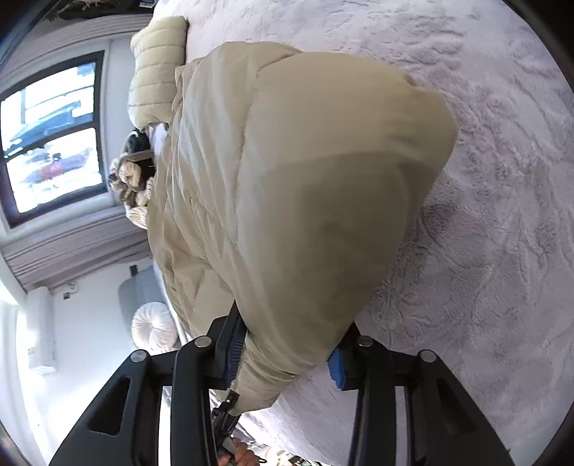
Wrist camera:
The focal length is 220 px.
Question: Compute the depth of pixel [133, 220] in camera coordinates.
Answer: approx. 0.93 m

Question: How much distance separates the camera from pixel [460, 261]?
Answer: approx. 0.09 m

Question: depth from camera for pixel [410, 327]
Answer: approx. 0.13 m

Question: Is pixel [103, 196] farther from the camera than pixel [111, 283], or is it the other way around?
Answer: pixel [111, 283]

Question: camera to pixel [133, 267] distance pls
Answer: approx. 1.95 m

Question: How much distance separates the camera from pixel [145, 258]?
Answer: approx. 2.08 m

